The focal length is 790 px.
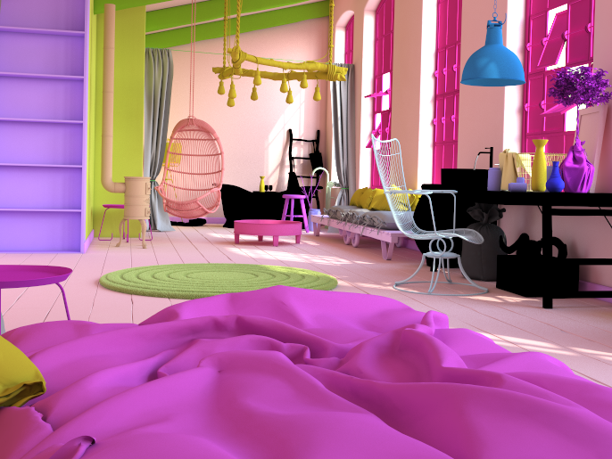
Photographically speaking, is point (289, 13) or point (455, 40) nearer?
point (455, 40)

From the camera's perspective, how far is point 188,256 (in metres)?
8.49

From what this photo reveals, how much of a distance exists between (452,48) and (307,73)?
1869mm

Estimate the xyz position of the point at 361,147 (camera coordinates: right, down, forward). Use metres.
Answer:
(0.88, -1.29, 12.39)

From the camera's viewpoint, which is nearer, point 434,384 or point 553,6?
point 434,384

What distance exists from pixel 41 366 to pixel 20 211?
7.01 meters

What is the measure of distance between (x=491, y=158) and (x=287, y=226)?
3.40 meters

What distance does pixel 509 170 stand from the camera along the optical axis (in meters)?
6.48

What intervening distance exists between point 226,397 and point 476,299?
171 inches

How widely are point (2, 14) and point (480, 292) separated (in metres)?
5.76

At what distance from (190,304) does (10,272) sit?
1328 mm

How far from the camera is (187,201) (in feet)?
32.7

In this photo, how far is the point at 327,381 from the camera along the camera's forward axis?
192cm

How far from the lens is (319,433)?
1444mm

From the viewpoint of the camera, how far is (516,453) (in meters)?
1.48

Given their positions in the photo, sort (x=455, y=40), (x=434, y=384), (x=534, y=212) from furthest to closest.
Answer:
1. (x=455, y=40)
2. (x=534, y=212)
3. (x=434, y=384)

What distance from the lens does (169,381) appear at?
178 cm

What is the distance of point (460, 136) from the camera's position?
28.2ft

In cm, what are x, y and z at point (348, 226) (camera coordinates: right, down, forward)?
(54, -4, 1000)

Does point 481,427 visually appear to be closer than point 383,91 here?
Yes

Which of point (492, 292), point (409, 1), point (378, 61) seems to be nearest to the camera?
point (492, 292)

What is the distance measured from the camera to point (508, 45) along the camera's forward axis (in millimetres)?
7548

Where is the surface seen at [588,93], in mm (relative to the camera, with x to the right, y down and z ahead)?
(2064, -997, 5689)
